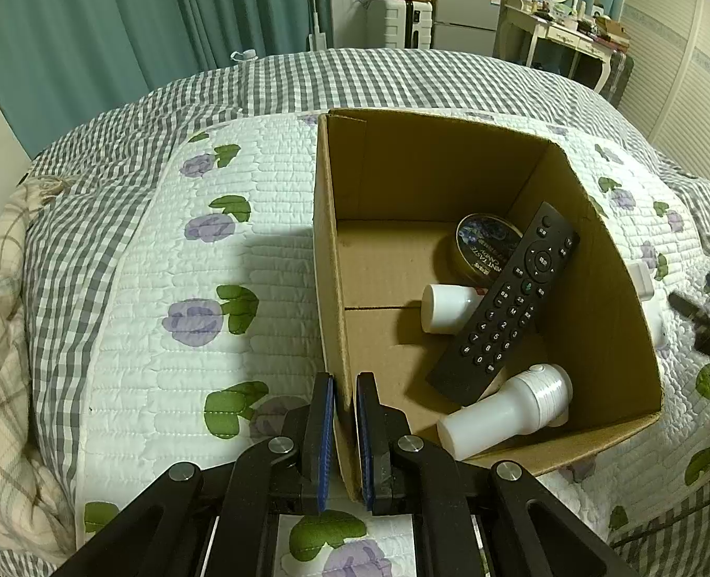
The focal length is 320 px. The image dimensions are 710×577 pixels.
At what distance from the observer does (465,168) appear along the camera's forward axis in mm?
232

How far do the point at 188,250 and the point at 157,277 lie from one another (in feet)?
0.119

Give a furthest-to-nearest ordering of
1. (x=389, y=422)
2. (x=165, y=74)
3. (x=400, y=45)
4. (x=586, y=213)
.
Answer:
(x=400, y=45) → (x=165, y=74) → (x=586, y=213) → (x=389, y=422)

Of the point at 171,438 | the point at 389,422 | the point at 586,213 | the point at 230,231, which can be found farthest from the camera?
the point at 230,231

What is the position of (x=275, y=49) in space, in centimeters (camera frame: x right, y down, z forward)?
(-50.2, -159.8, 165.5)

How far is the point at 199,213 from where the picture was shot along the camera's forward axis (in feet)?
0.904

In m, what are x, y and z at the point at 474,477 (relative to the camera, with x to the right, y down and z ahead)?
(0.031, 0.048, 0.068)

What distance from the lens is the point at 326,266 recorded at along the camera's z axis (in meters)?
0.150

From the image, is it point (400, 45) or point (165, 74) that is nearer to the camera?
point (165, 74)

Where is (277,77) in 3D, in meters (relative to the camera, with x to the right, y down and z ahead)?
(-0.125, -0.355, 0.442)

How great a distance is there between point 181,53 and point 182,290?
6.546 feet

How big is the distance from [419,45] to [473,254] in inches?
70.76

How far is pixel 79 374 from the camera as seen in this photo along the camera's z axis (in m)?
0.169

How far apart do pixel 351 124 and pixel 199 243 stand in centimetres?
16.1

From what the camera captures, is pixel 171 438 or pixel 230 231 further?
pixel 230 231

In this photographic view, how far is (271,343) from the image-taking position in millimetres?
208

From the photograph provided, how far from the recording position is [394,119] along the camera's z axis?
0.195m

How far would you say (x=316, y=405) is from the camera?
9.6cm

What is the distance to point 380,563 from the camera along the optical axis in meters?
0.132

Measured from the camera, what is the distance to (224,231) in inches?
10.40

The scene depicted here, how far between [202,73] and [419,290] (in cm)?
61.1

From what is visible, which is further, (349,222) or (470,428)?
(349,222)
